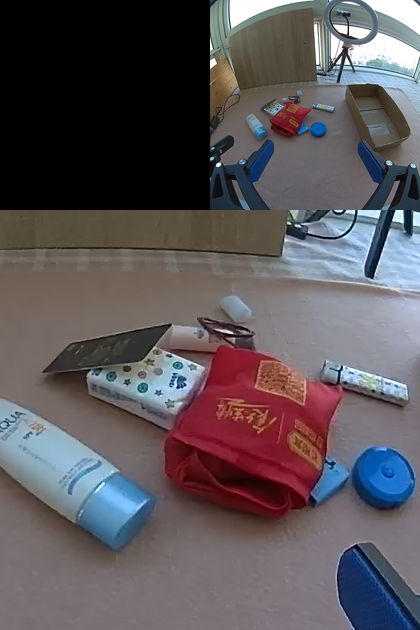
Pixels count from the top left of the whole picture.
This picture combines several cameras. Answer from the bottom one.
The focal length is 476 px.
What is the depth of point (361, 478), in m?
0.313
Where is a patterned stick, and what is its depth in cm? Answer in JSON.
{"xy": [366, 384], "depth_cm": 38.0}
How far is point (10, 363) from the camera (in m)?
0.394
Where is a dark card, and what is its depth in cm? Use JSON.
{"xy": [106, 349], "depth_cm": 36.8}
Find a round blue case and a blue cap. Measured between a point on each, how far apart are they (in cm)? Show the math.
Round blue case: at (384, 478), depth: about 31.1 cm
Blue cap: at (116, 511), depth: about 27.4 cm
Difference in the image plane: about 19.1 cm
Depth difference = 31.1 - 27.4 = 3.7 cm
Straight-line distance = sqrt(difference in the image plane^2 + depth difference^2) = sqrt(19.1^2 + 3.7^2) = 19.5 cm
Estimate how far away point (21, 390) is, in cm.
37.3
